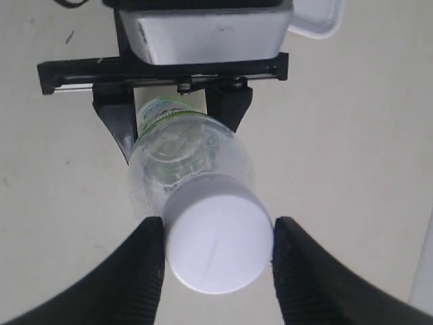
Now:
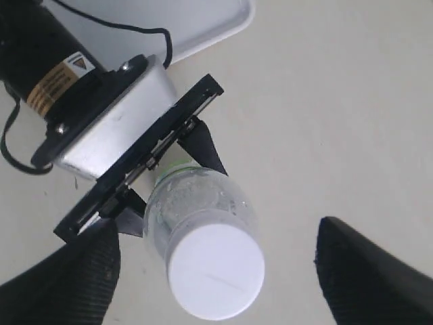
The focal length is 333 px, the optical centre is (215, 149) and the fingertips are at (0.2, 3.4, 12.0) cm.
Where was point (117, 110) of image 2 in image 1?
[227, 20]
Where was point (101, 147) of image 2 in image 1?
[179, 39]
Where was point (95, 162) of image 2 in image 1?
[162, 48]
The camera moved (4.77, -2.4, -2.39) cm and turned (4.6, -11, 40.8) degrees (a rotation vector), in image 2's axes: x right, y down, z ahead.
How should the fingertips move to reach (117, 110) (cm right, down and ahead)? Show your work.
In image 1: (227, 20)
Lens distortion: small
With the camera's turn undone = (227, 20) rotated by (-4.6, 11, -40.8) degrees = (209, 49)
Disparity in x = 209 - 117 = 92 px
Pixels from centre = 209 - 215 = -6 px
Depth = (focal length * move right - pixels from centre * move ahead) / disparity = (333 * 4.77 - (-6) * (-2.39)) / 92 = (1588.41 - 14.34) / 92 = 1574.07 / 92 = 17.1 cm
Right of the camera = (x - centre x) * depth / focal length = (117 - 215) * 17.1 / 333 = -5.0 cm
Down from the camera = (y - centre y) * depth / focal length = (110 - 149) * 17.1 / 333 = -2.0 cm
Offset = (right, down, depth) - fingertips = (-5.0, -2.0, 17.1) - (0.2, 3.4, 12.0) = (-5.2, -5.4, 5.1) cm
Between the fingers? no
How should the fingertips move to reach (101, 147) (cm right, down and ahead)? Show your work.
In image 1: (179, 39)
Lens distortion: small
With the camera's turn undone = (179, 39) rotated by (-4.6, 11, -40.8) degrees = (186, 94)
Disparity in x = 186 - 101 = 85 px
Pixels from centre = 186 - 215 = -29 px
Depth = (focal length * move right - pixels from centre * move ahead) / disparity = (333 * 4.77 - (-29) * (-2.39)) / 85 = (1588.41 - 69.31) / 85 = 1519.1 / 85 = 17.9 cm
Right of the camera = (x - centre x) * depth / focal length = (101 - 215) * 17.9 / 333 = -6.1 cm
Down from the camera = (y - centre y) * depth / focal length = (147 - 149) * 17.9 / 333 = -0.1 cm
Offset = (right, down, depth) - fingertips = (-6.1, -0.1, 17.9) - (0.2, 3.4, 12.0) = (-6.3, -3.5, 5.9) cm
Between the fingers? no
